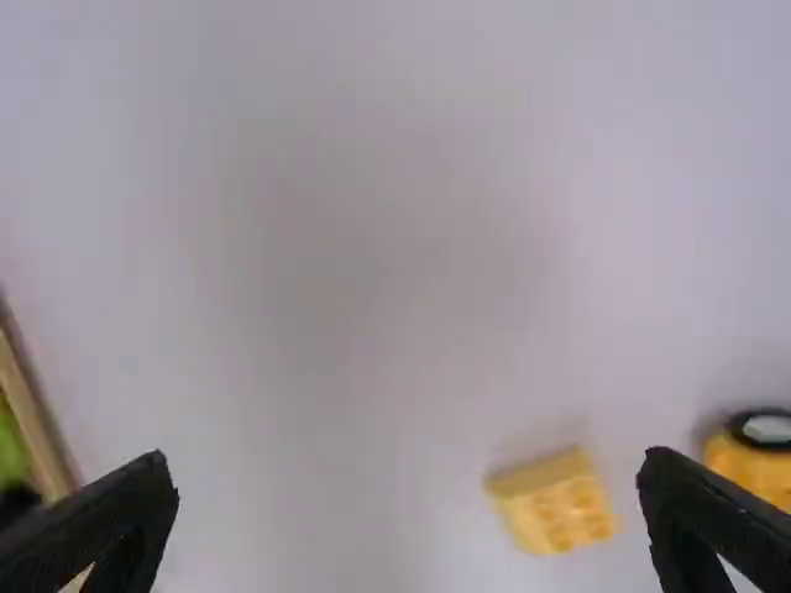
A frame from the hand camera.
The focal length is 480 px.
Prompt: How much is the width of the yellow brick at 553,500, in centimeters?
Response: 4.6 centimeters

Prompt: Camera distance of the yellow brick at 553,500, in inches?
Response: 7.7 inches

